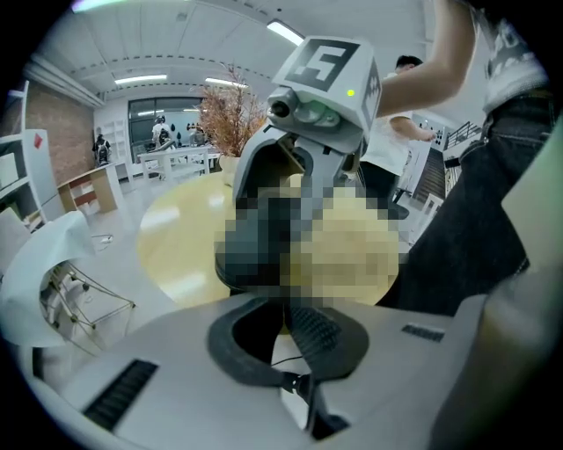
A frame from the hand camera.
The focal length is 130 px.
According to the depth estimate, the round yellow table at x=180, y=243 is 153 millimeters from the camera.
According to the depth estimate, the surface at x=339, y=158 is 97 millimeters from the camera.
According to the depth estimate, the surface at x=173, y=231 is 168 millimeters from the camera.
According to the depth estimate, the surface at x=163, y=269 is 115 millimeters from the camera.
